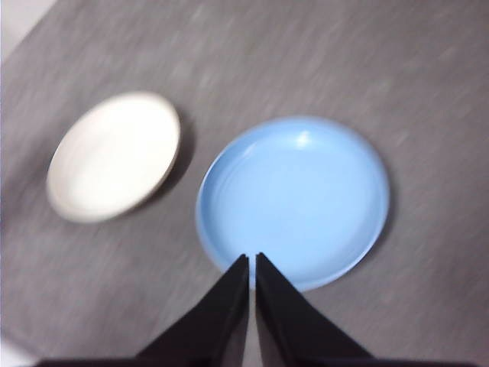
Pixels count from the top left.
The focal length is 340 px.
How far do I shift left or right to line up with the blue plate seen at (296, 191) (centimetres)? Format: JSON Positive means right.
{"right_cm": 5.1}
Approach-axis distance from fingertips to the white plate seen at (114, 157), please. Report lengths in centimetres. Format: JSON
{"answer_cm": 36.6}
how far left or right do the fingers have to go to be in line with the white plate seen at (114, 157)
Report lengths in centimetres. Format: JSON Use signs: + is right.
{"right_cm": -19.2}
